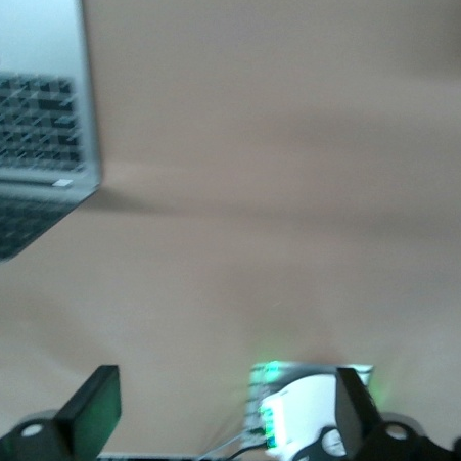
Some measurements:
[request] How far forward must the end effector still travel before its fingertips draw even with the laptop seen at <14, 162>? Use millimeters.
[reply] 290 millimeters.
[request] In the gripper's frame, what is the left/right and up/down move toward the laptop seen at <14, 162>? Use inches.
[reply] 10.1 inches to the left / 4.3 inches up.
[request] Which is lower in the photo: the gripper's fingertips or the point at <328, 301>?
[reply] The gripper's fingertips.
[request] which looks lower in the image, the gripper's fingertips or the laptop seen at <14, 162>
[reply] The gripper's fingertips.
